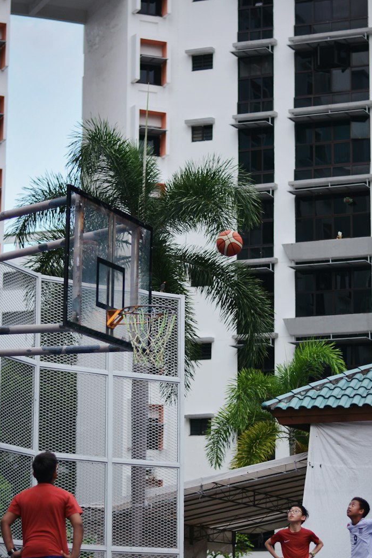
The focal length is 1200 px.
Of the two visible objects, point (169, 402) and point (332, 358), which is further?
point (332, 358)

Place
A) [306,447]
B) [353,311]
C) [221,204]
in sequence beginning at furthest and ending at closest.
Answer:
[353,311]
[306,447]
[221,204]

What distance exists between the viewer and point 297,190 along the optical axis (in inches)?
2260

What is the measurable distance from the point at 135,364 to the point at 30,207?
7.42m

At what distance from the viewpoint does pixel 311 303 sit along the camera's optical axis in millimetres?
55995

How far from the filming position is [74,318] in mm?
12484

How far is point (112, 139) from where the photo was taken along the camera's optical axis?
89.0ft

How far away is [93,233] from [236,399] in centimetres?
2722

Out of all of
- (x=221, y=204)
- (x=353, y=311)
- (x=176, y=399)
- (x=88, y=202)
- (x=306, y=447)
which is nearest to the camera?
(x=88, y=202)

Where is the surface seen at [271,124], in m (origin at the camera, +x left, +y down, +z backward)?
(-4.18, -7.55, -58.97)

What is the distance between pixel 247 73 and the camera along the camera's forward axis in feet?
198

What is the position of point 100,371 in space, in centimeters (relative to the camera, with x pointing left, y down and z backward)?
(132, 142, -1863)

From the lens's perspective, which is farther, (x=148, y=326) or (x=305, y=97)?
(x=305, y=97)

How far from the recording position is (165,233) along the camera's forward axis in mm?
26545

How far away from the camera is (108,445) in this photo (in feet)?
60.3

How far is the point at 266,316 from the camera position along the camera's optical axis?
26.3 meters

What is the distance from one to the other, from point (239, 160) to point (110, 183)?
3279 cm

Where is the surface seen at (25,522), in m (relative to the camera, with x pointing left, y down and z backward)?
(1.40, 2.13, -10.52)

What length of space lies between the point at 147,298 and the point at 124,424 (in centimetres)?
441

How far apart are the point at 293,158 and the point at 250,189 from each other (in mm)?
31539

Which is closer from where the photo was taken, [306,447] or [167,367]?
[167,367]

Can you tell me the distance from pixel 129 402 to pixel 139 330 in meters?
1.18

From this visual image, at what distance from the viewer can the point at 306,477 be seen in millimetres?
21074
